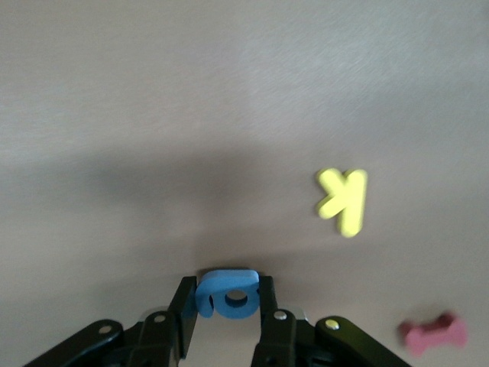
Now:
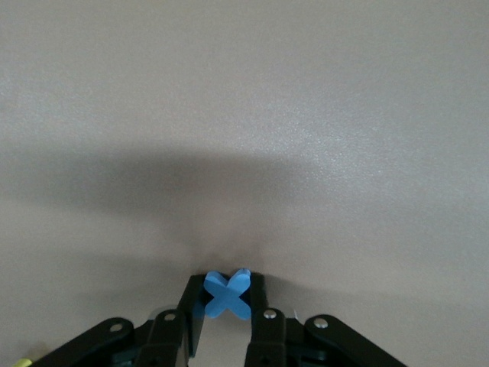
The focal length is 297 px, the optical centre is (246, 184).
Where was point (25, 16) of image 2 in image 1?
out of view
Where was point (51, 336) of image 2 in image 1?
[347, 133]
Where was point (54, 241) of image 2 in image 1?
[323, 28]
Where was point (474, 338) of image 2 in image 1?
out of view
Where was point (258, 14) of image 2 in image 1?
out of view
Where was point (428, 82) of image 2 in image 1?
out of view
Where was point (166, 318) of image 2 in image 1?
on the gripper
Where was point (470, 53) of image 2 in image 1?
out of view
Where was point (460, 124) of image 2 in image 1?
out of view
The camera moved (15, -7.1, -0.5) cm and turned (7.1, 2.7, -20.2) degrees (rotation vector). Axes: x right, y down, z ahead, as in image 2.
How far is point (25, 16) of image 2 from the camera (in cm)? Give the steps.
Same point in image 1: out of view, so can't triangulate
Estimated depth ≈ 14.6 cm
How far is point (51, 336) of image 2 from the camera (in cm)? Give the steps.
Same point in image 1: (347, 133)
Lens distortion: small
Corrected for the turn = (347, 133) rotated by (-7.1, -2.7, 20.2) degrees = (336, 205)
Parallax in x = 336 - 51 = 285 px
Pixels from centre = 336 - 246 = 90 px
Depth = (focal length × move right - pixels from centre × move ahead) / parallax = (297 × 15 - 90 × (-0.5)) / 285 = (4455 - (-45)) / 285 = 4500 / 285 = 15.8 cm
